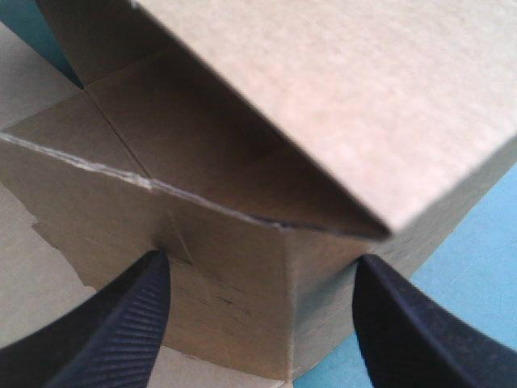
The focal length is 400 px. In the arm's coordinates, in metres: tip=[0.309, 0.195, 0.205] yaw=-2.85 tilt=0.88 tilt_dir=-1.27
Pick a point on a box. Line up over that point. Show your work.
Box: at (386, 121)
Spot straight below the gripper: (262, 280)
Offset right in the image: about 0.029 m
Offset up in the image: about 0.028 m
Image right, in the arm's axes = (cos(yaw), sin(yaw)) = (cos(-2.85), sin(-2.85)) = (-0.958, -0.287)
Image up, in the arm's axes = (-sin(yaw), cos(yaw)) = (0.287, -0.958)
Move = offset right * image right + offset up * image up = 0.029 * (-0.958, -0.287) + 0.028 * (0.287, -0.958) = (-0.020, -0.035) m
New position = tip + move = (0.309, 0.195) + (-0.020, -0.035) = (0.289, 0.160) m
Distance to move = sqrt((-0.020)^2 + (-0.035)^2) = 0.040 m
Lined up to begin with (within 0.02 m)? 0.040 >= 0.02, so no
